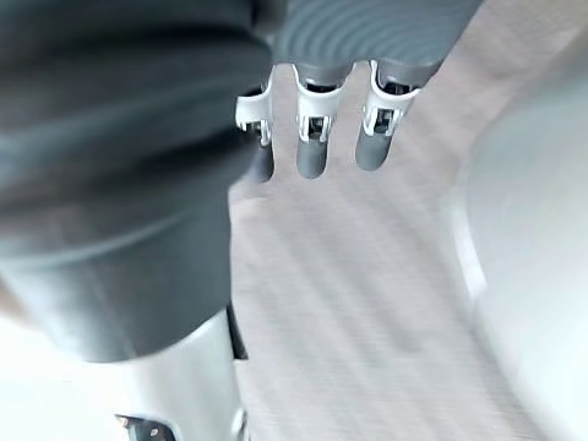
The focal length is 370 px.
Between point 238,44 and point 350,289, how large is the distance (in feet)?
1.86

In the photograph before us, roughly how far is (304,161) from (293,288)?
1.564 ft

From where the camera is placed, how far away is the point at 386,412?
592 millimetres

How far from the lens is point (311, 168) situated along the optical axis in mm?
198

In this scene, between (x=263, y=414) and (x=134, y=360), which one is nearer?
(x=134, y=360)

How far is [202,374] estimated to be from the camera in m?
0.07

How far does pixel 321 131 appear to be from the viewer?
172 millimetres

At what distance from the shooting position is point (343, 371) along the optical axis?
2.031 feet

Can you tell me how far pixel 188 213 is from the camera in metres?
0.06

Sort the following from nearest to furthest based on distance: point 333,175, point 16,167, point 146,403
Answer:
point 16,167
point 146,403
point 333,175

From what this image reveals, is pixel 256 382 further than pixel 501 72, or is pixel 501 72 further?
pixel 256 382

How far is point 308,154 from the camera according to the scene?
0.617ft

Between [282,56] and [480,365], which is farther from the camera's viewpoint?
[480,365]

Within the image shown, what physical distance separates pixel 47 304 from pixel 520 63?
554mm

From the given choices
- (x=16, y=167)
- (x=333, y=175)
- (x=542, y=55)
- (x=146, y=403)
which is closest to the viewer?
(x=16, y=167)

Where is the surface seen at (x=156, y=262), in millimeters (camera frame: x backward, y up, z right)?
(-62, -7, -23)

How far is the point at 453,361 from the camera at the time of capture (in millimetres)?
538

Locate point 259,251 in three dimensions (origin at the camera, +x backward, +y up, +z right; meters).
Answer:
(-0.672, -0.056, -0.063)

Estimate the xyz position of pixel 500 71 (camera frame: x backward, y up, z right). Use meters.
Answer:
(-0.470, 0.189, 0.262)

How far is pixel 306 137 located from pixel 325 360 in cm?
53.6

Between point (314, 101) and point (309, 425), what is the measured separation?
0.65 m

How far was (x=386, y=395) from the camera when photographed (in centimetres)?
58.9

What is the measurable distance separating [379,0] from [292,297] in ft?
1.98
